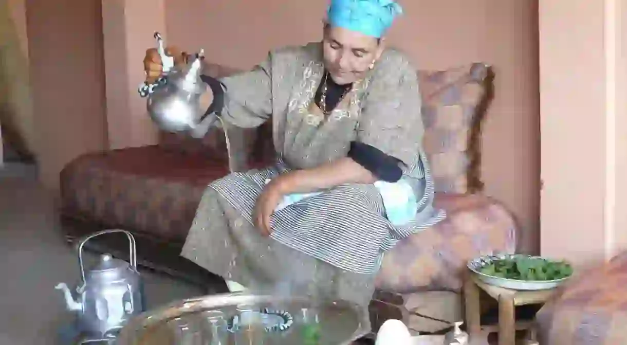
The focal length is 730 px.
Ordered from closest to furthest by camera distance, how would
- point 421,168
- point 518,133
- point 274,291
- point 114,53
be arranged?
point 274,291 < point 421,168 < point 518,133 < point 114,53

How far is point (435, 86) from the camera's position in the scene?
2.42 m

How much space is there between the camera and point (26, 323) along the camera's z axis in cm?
234

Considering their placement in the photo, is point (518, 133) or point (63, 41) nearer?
point (518, 133)

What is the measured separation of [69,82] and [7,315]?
2.58 m

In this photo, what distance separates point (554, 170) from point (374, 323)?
26.7 inches

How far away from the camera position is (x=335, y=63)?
1.78 meters

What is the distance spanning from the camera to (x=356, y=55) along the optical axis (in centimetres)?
176

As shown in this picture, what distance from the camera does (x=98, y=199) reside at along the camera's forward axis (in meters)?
3.21

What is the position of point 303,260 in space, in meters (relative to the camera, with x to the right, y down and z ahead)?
(-0.02, 0.21, 1.71)

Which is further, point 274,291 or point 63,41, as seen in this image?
point 63,41

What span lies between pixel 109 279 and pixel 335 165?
0.62 meters

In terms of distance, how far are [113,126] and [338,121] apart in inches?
97.8

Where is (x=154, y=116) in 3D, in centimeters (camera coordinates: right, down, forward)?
(-39, -14, 181)

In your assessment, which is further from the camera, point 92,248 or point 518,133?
point 92,248

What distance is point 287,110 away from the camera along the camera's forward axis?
6.37 ft

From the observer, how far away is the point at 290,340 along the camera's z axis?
1301 millimetres

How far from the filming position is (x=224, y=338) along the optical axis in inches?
52.9

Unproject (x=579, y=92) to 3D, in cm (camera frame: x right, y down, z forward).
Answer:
(72, -22, 198)

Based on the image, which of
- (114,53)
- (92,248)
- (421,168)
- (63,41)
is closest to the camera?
(421,168)

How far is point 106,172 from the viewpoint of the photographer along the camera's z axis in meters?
3.18

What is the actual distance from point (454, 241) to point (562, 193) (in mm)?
339

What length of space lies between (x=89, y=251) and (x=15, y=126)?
272 centimetres
